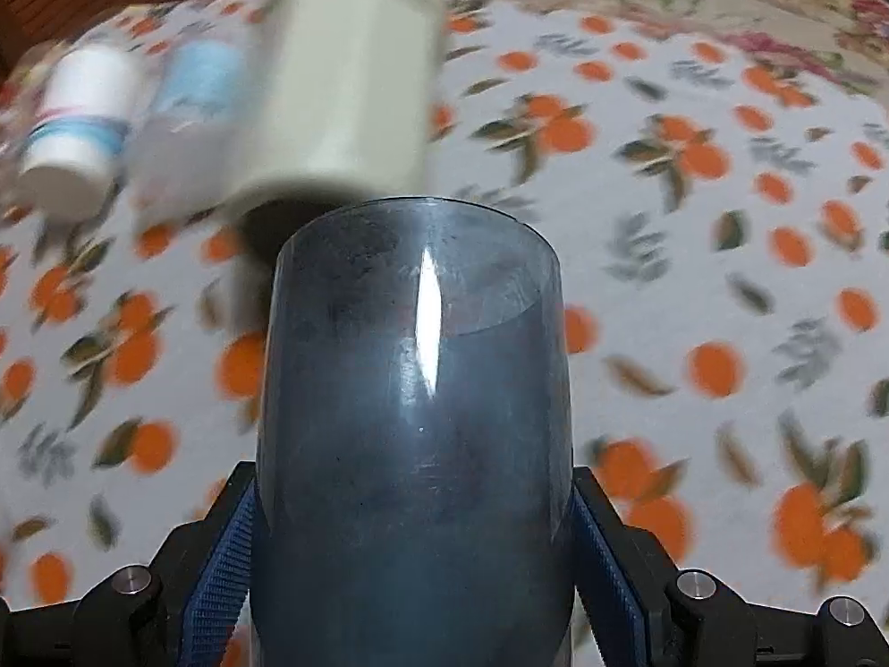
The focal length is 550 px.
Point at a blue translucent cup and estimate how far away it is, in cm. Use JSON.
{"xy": [414, 441], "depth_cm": 8.6}
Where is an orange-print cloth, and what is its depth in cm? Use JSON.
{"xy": [791, 372], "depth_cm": 16.6}
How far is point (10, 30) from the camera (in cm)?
60.9
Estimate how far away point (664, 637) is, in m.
0.07
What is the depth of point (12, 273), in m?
0.25
